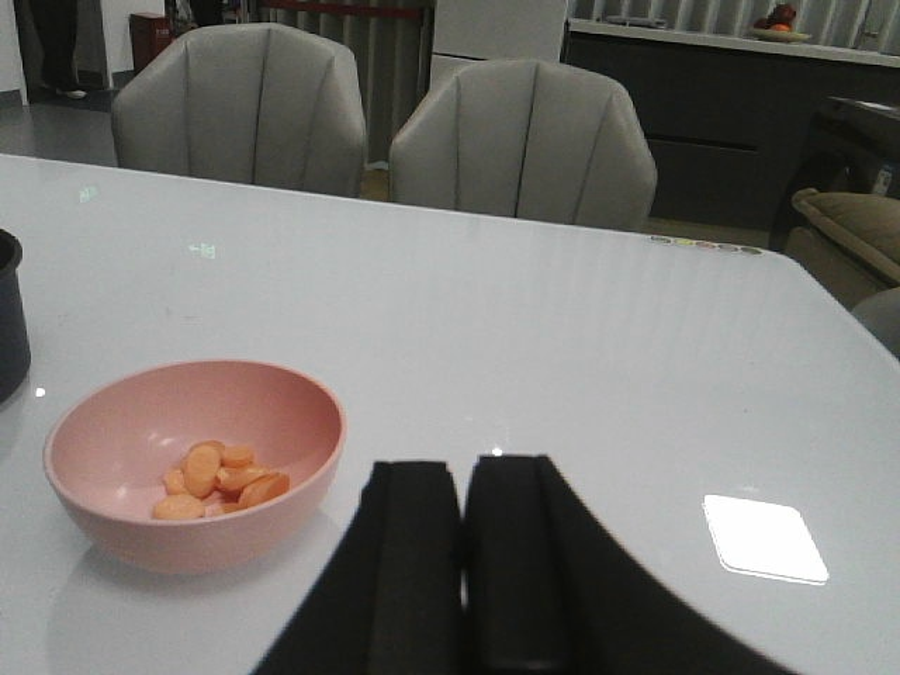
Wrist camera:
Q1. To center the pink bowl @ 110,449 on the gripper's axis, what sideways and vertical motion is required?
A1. 17.2 cm left and 11.1 cm down

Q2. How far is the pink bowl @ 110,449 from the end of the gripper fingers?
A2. about 28.8 cm

